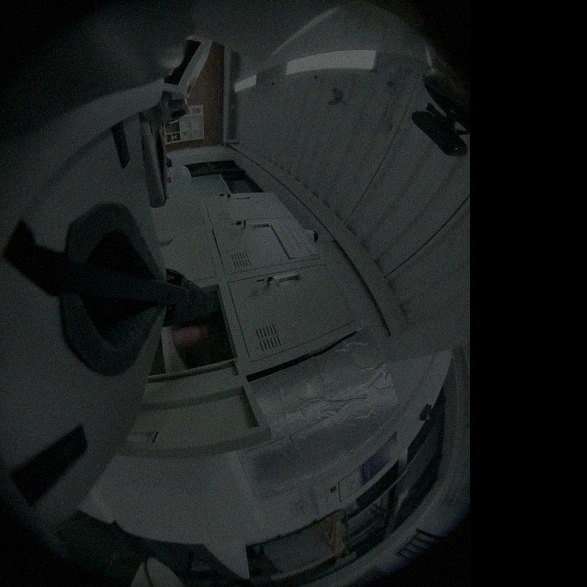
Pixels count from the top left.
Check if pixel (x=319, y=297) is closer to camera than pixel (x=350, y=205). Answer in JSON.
{"value": true}
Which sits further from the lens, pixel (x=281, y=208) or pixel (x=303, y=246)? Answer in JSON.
{"value": "pixel (x=281, y=208)"}
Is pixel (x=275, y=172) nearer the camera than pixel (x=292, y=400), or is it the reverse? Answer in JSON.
{"value": "pixel (x=292, y=400)"}
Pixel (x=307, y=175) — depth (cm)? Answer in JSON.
{"value_cm": 145.4}
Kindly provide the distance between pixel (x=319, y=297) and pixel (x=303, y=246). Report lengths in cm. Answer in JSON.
{"value_cm": 24.4}
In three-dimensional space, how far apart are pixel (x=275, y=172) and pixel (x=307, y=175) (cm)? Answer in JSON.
{"value_cm": 64.7}
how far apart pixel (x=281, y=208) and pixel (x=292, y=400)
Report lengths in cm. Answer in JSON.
{"value_cm": 88.4}
